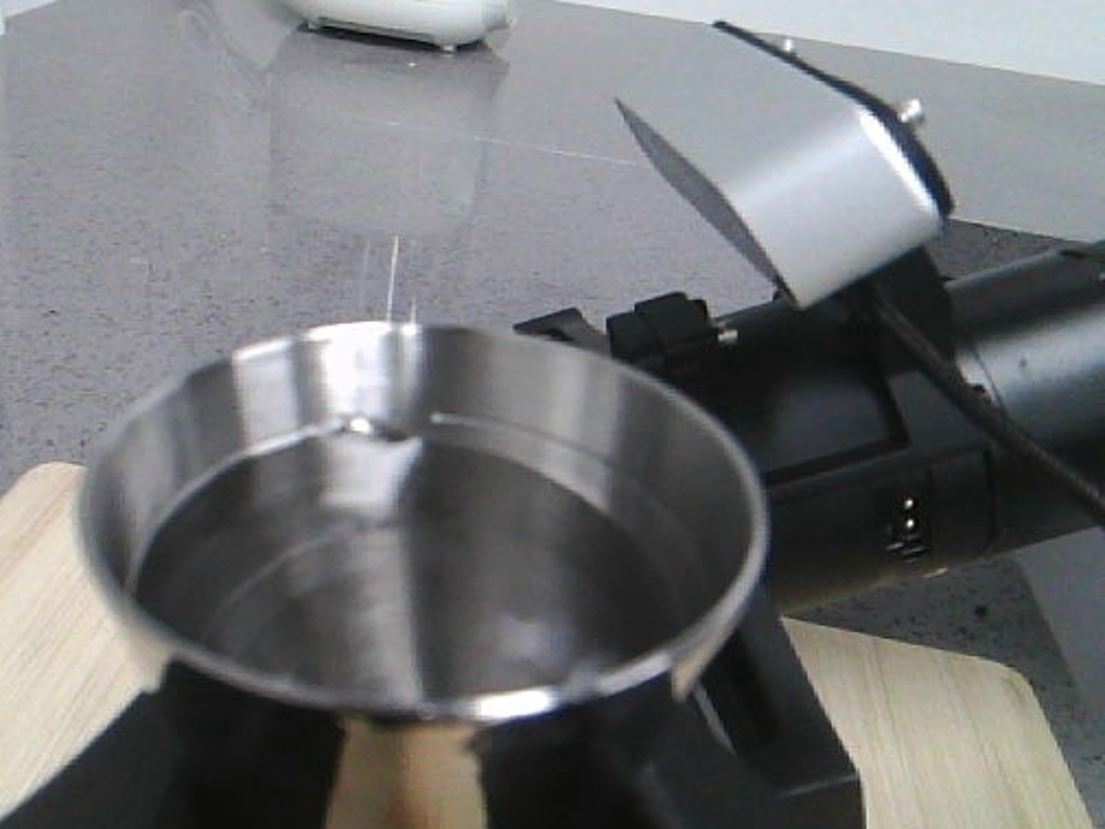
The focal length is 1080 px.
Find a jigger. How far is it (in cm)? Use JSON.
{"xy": [421, 569], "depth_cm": 10.1}
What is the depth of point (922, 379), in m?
0.203
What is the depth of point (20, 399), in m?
0.376
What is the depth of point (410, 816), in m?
0.063
